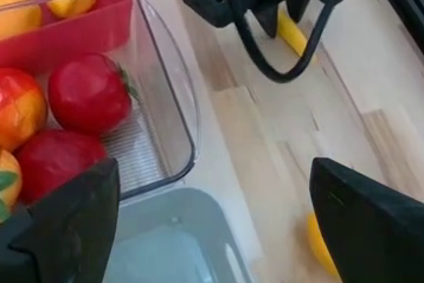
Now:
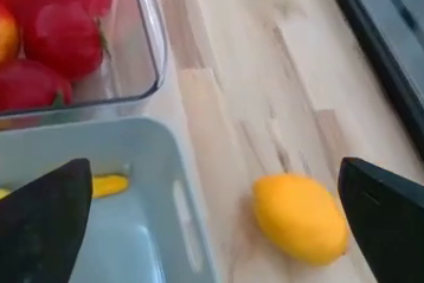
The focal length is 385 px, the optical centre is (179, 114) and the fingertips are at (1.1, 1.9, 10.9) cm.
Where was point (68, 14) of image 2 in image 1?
[89, 75]
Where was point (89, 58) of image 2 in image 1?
[118, 112]
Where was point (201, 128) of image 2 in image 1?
[245, 159]
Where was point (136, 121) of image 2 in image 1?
[179, 191]
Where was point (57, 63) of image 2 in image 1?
[87, 126]
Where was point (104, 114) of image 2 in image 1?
[147, 193]
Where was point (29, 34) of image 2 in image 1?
[54, 100]
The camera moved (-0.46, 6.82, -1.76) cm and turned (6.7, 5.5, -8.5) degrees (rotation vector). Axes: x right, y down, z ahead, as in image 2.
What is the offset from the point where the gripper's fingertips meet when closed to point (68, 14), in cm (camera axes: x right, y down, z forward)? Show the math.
Match in image 1: (89, 75)
Lens distortion: small
Without the rotation = (89, 75) rotated by (-6.7, -5.5, 8.5) degrees = (54, 104)
Shift in y = 104 - 14 = 90 px
Pixels from centre = 104 - 114 = -10 px
Depth = (focal length * move down - pixels from centre * move ahead) / shift = (385 * 6.82 - (-10) * (-1.76)) / 90 = (2625.7 - 17.6) / 90 = 2608.1 / 90 = 29.0 cm
Right of the camera = (x - centre x) * depth / focal length = (68 - 179) * 29.0 / 385 = -8.4 cm
Down from the camera = (y - centre y) * depth / focal length = (14 - 114) * 29.0 / 385 = -7.5 cm
Offset = (right, down, depth) - fingertips = (-8.4, -7.5, 29.0) - (1.1, 1.9, 10.9) = (-9.5, -9.4, 18.1) cm
If I closed now, would that point be between the fingertips? no
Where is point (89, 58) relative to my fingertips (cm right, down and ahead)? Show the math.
Match in image 1: (118, 112)
Lens distortion: small
Without the rotation = (118, 112) rotated by (-6.7, -5.5, 8.5) degrees = (77, 145)
Shift in y = 145 - 58 = 87 px
Pixels from centre = 145 - 114 = 31 px
Depth = (focal length * move down - pixels from centre * move ahead) / shift = (385 * 6.82 - 31 * (-1.76)) / 87 = (2625.7 - (-54.56)) / 87 = 2680.26 / 87 = 30.8 cm
Right of the camera = (x - centre x) * depth / focal length = (89 - 179) * 30.8 / 385 = -7.2 cm
Down from the camera = (y - centre y) * depth / focal length = (58 - 114) * 30.8 / 385 = -4.5 cm
Offset = (right, down, depth) - fingertips = (-7.2, -4.5, 30.8) - (1.1, 1.9, 10.9) = (-8.3, -6.4, 19.9) cm
If I closed now, would that point be between the fingertips? no
